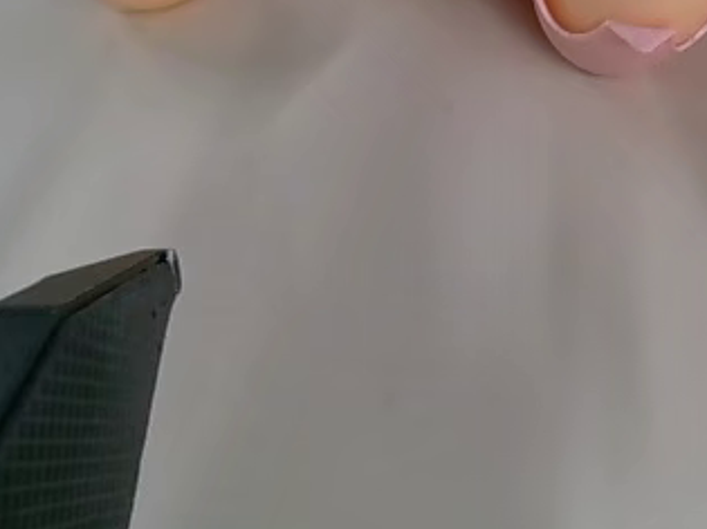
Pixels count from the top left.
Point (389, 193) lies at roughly 0.22 metres from the camera.
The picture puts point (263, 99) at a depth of 0.24 metres.
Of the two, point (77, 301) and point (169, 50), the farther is point (169, 50).
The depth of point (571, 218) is 0.21 metres.
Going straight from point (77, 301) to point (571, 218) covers 0.15 metres.
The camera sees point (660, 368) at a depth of 0.18 metres.
